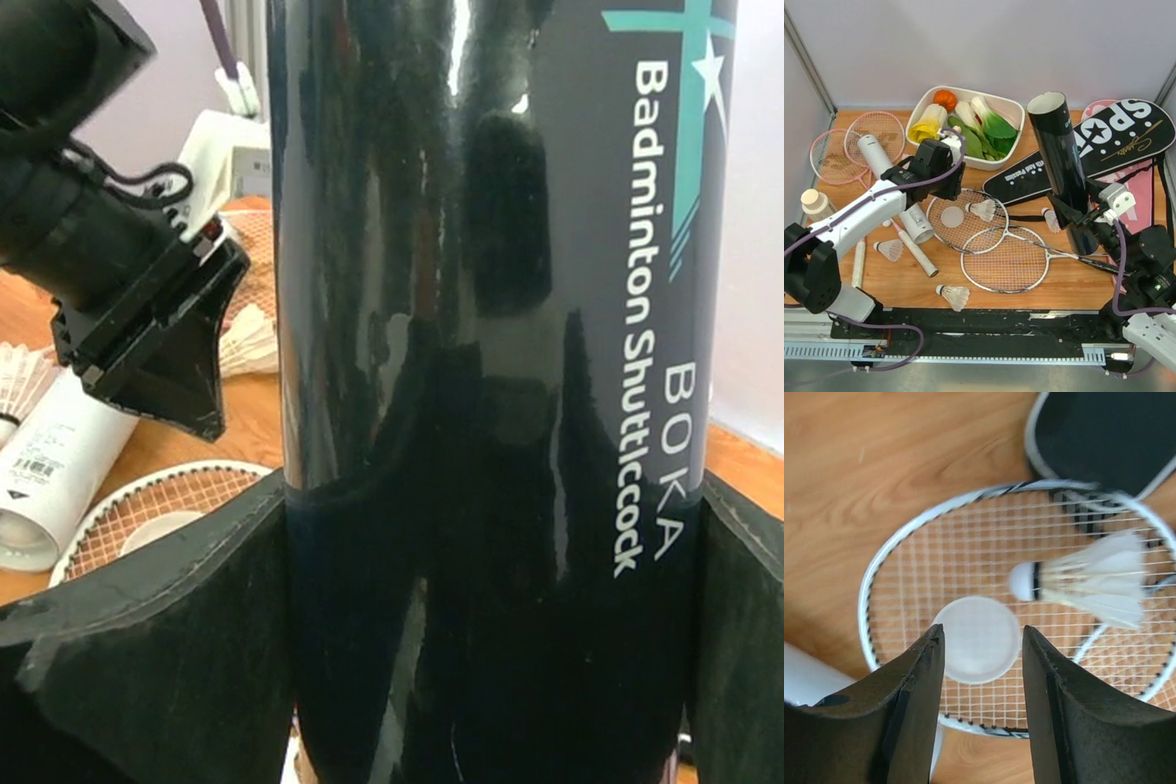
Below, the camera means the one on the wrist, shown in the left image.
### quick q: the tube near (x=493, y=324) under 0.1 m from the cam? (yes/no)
yes

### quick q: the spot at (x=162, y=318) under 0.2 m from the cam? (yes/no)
no

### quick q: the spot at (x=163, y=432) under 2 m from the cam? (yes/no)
yes

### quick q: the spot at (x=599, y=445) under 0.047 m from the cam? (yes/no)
no

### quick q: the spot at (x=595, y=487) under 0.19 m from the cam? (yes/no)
yes

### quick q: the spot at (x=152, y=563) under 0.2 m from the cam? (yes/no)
yes

